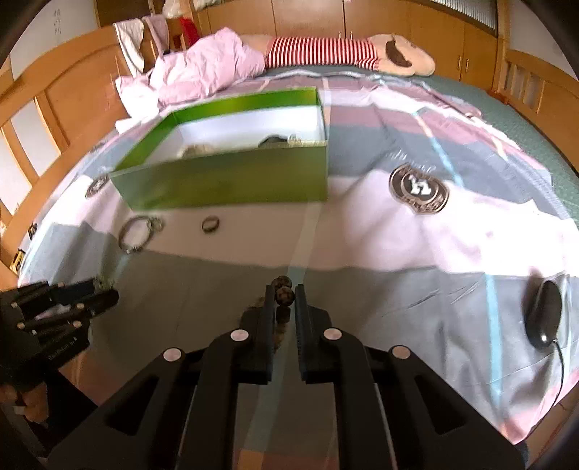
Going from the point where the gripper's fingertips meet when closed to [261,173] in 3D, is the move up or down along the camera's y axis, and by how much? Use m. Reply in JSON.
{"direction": "up", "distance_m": 0.098}

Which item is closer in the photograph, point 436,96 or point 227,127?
point 227,127

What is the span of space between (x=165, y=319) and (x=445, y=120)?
57.4 cm

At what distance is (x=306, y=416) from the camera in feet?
0.379

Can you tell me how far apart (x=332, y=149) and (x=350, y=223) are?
0.476 feet

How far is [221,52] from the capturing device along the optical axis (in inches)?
23.04

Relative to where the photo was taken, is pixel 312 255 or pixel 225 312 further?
pixel 312 255

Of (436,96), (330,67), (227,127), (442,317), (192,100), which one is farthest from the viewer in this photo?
(330,67)

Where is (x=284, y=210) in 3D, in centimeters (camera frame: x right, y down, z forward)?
(-0.2, -2.7, 23.8)

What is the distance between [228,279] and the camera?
0.634ft

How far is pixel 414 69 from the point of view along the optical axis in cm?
64.9

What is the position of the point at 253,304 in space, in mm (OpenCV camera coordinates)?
(-27, 56, 176)

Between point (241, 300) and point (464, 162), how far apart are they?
385 mm

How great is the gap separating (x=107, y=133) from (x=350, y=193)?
2.681 feet

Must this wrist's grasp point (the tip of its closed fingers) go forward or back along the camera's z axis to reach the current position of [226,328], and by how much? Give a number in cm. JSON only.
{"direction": "forward", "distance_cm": 3.5}

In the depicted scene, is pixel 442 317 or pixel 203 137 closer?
pixel 442 317

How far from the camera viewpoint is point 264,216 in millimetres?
235

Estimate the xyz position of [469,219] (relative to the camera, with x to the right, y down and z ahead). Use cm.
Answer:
(21.5, -1.9, 19.7)

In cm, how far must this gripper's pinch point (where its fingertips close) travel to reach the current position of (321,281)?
6.0

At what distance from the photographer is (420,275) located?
169 millimetres

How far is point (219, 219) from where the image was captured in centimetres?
24.0

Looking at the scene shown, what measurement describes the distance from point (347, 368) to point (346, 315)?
4.16 inches

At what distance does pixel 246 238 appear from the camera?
0.220 m

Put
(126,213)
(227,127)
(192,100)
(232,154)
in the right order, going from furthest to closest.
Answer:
(192,100)
(227,127)
(126,213)
(232,154)

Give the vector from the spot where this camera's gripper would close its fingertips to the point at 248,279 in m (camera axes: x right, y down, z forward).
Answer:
(-0.034, 0.001, 0.062)

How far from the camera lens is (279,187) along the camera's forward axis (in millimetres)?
227

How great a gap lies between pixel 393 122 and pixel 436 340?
15.22 inches
